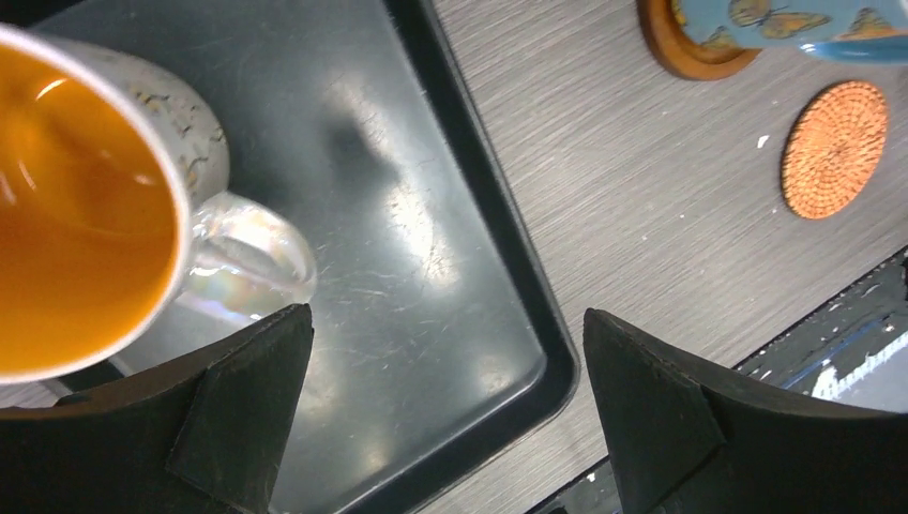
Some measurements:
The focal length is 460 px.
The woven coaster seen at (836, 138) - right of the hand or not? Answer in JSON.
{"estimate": true}
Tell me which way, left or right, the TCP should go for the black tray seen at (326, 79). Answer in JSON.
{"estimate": "left"}
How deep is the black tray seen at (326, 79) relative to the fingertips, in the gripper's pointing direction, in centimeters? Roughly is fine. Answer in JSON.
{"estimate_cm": 13}
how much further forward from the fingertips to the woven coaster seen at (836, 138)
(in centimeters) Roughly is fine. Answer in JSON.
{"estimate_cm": 22}
